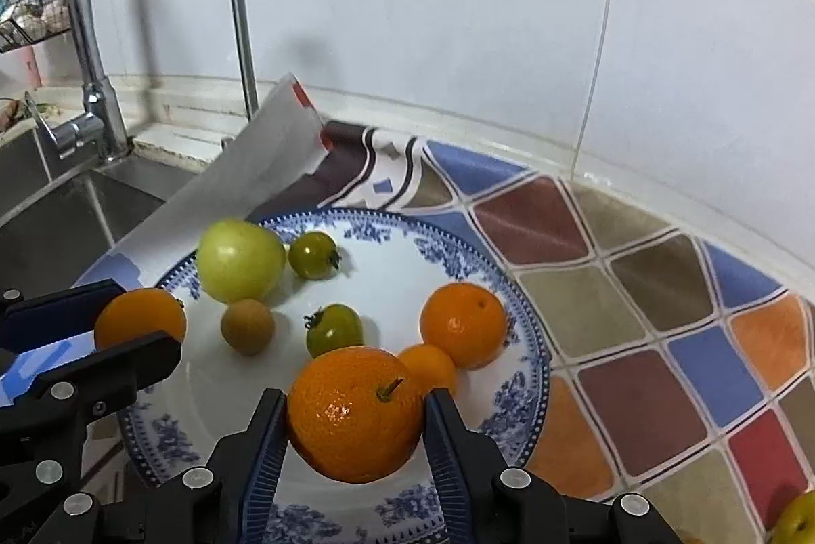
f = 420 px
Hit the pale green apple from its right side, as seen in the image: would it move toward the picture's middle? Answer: no
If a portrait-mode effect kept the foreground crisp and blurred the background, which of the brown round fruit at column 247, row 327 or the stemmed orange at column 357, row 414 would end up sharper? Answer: the stemmed orange
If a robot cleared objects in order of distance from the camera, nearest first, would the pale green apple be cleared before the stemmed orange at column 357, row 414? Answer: no
